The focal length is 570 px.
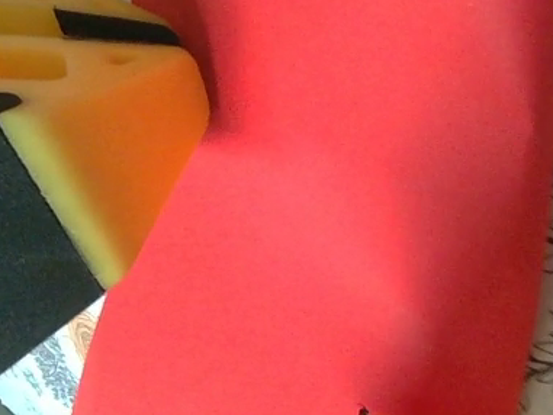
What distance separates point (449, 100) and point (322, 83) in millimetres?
23

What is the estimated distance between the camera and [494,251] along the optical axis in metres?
0.078

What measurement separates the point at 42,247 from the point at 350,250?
0.048 m

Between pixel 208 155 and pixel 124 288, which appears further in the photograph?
pixel 124 288

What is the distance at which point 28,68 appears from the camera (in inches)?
3.61

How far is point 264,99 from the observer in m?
0.101

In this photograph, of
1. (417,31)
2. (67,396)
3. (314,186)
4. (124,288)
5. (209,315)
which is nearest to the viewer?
(417,31)

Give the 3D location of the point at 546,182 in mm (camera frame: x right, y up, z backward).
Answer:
(35, 3, -70)

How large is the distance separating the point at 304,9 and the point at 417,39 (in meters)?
0.021

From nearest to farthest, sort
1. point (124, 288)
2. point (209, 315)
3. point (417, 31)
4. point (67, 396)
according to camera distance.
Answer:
1. point (417, 31)
2. point (209, 315)
3. point (124, 288)
4. point (67, 396)

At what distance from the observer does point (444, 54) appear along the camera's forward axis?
0.074 m

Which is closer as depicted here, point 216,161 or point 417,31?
point 417,31

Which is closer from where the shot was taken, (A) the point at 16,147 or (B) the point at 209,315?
(A) the point at 16,147

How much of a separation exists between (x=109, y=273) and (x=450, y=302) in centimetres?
5.5

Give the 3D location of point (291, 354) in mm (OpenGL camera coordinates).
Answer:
(3, -31, -118)

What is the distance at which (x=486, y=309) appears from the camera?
0.268 feet

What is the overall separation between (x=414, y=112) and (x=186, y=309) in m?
0.082

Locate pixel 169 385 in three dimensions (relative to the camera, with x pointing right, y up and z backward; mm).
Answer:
(-29, -49, -158)

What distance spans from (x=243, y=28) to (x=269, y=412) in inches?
3.24

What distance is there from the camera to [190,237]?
12.8 centimetres

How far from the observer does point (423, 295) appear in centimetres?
8.8

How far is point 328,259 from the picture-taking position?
10.1 cm

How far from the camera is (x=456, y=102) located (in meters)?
0.075
